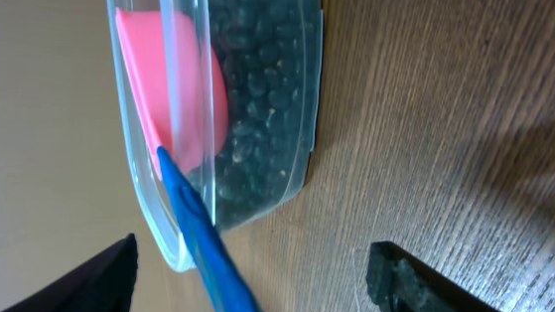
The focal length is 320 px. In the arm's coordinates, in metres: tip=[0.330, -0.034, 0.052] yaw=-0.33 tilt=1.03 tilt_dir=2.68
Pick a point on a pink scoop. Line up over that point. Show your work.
Pink scoop: at (152, 108)
Spot straight below the gripper: (398, 200)
Error right in the picture ≈ -0.044 m
Error up in the picture ≈ 0.038 m
Picture right, in the arm's axes = (cos(yaw), sin(yaw)) = (cos(-0.33), sin(-0.33)) = (0.946, -0.324)
Picture up, in the arm's axes = (-sin(yaw), cos(yaw)) = (0.324, 0.946)
Move = error right × picture right + error up × picture up = -0.044 × (0.946, -0.324) + 0.038 × (0.324, 0.946) = (-0.029, 0.050) m
Target = tip + move = (0.330, -0.034) + (-0.029, 0.050) = (0.301, 0.016) m
Distance to move = √((-0.029)² + 0.050²) = 0.058 m
Lined up before moving (within 0.02 m)? 0.058 ≥ 0.02, so no
